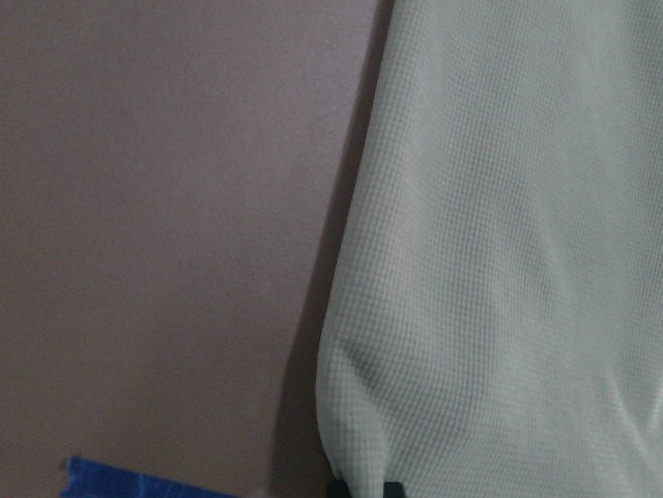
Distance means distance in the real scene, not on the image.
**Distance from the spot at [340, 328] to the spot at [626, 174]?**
About 17.4 centimetres, straight-line.

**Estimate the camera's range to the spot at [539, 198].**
The depth is 20.5 centimetres.

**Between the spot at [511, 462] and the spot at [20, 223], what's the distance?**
Approximately 18.0 centimetres.

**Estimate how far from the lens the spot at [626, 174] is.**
It's 23.4 centimetres away.

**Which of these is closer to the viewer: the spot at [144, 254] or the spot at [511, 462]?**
The closer one is the spot at [144, 254].

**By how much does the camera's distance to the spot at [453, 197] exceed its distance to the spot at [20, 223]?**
I'd say 6.3 centimetres.

